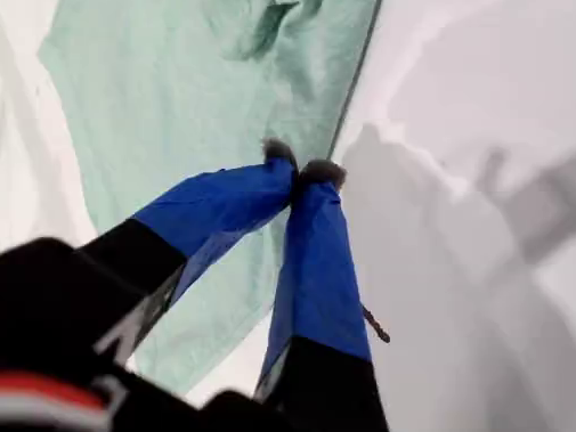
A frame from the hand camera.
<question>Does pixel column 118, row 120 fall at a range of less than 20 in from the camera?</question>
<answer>Yes</answer>
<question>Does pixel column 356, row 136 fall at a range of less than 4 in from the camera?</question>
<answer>No</answer>
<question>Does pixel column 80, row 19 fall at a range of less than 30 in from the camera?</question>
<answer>Yes</answer>
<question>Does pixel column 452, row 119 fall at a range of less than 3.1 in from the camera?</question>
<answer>No</answer>
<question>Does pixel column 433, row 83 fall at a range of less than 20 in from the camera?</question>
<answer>Yes</answer>
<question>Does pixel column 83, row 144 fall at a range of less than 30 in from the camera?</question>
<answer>Yes</answer>
